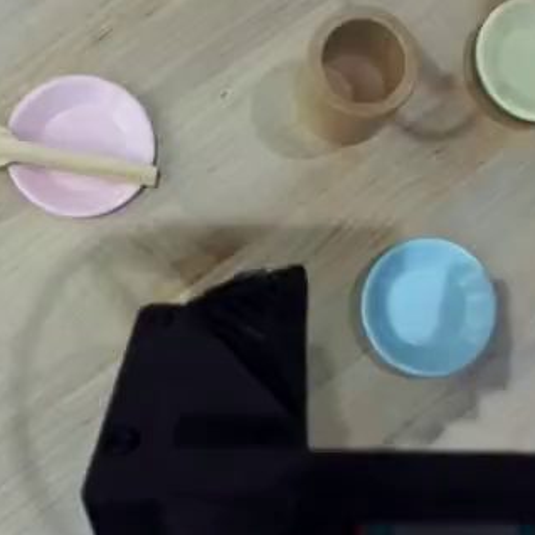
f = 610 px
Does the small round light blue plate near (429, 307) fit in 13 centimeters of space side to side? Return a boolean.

true

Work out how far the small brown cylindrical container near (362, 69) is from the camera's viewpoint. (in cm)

I'd say 35.9 centimeters.

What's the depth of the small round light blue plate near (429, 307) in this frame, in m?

Estimated at 0.358 meters.

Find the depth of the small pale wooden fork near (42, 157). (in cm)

32.7 centimeters.

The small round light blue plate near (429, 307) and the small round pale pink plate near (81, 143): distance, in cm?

approx 21.9 centimeters

